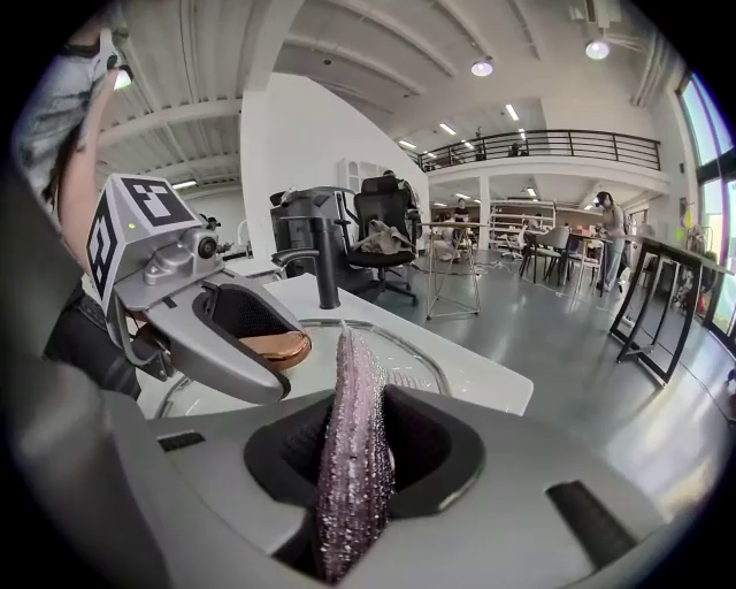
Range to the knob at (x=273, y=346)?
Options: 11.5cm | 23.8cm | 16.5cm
11.5cm
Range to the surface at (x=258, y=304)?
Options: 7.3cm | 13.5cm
13.5cm
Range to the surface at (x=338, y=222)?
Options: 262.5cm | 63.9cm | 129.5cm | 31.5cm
129.5cm
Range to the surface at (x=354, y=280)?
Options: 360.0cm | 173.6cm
173.6cm
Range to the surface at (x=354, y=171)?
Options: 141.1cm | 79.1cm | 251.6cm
251.6cm
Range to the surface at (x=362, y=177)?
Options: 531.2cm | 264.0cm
264.0cm
